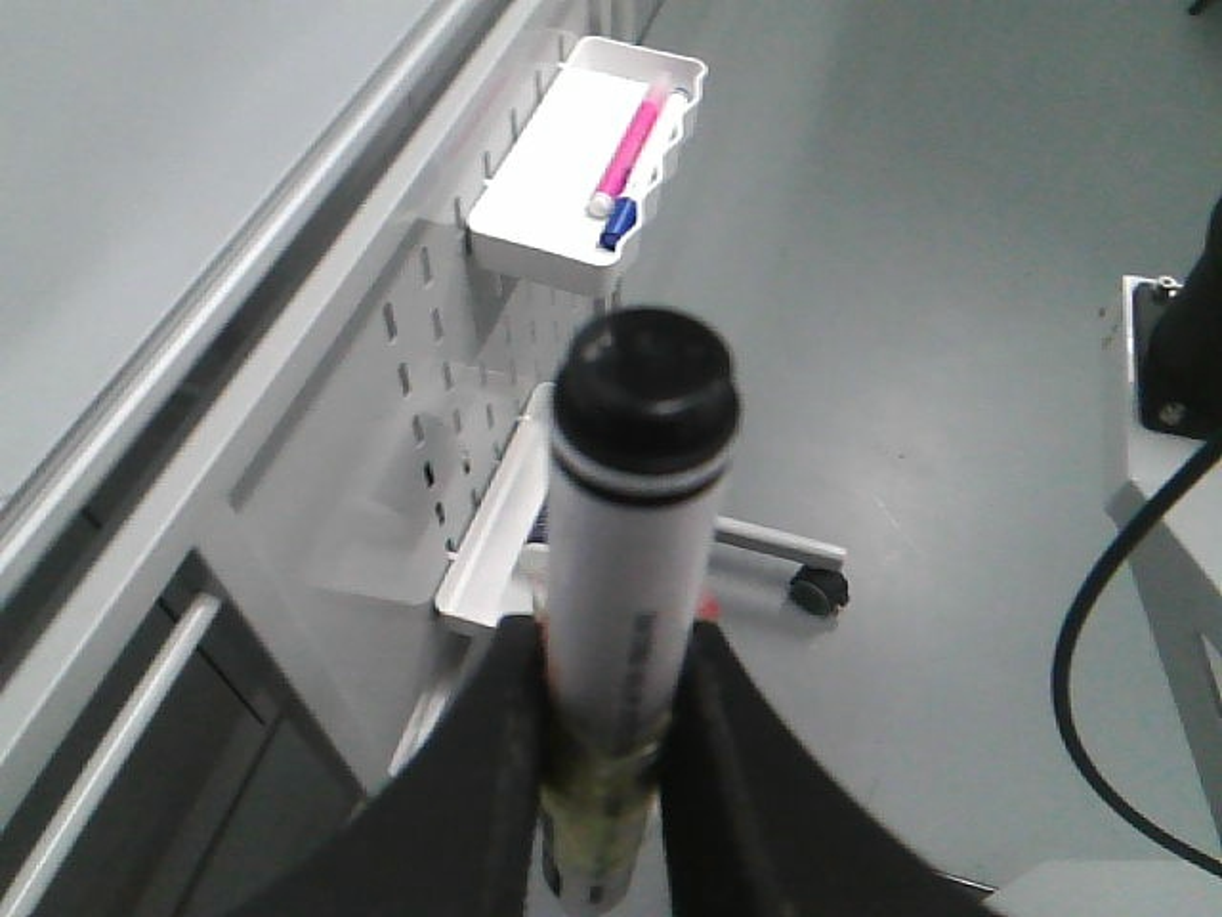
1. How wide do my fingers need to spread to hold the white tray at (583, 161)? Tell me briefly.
Close to 0.092 m.
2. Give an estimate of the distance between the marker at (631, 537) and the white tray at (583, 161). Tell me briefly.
Looks like 0.515 m.
